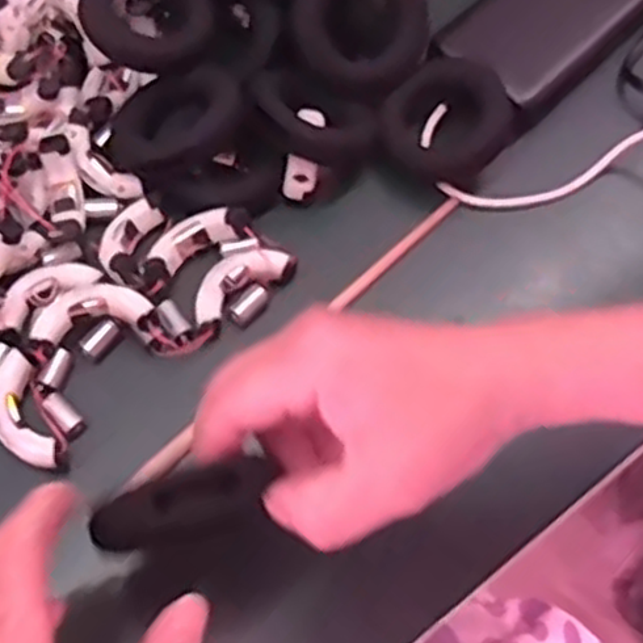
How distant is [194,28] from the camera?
17.90 inches

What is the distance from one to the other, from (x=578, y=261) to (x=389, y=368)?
23.0cm

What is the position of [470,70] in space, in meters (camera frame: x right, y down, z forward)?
(0.080, -0.137, 0.482)

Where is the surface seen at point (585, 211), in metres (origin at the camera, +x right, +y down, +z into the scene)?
(0.143, -0.061, 0.492)

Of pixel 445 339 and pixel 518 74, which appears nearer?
pixel 445 339

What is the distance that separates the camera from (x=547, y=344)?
301 mm

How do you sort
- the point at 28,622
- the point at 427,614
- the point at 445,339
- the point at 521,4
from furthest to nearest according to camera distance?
the point at 521,4 → the point at 427,614 → the point at 445,339 → the point at 28,622

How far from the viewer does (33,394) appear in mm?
397

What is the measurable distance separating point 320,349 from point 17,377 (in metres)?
0.18

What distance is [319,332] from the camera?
28.9 centimetres

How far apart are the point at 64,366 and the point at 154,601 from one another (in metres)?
0.11

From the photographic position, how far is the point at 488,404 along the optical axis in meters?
0.29

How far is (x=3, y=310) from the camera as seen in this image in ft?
1.33

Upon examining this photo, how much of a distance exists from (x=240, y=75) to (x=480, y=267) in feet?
0.53

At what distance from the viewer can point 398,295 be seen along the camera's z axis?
448mm

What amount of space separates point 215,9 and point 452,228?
17.4cm

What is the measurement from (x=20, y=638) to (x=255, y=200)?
261 millimetres

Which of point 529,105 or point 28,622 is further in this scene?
point 529,105

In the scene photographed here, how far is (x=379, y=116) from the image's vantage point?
473 mm

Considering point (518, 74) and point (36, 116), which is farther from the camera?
point (518, 74)

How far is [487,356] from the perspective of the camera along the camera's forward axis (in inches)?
11.56

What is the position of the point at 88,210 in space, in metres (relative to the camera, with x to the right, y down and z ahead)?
(-0.120, -0.057, 0.440)

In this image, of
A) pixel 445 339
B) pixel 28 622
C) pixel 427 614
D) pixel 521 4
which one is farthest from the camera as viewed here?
pixel 521 4
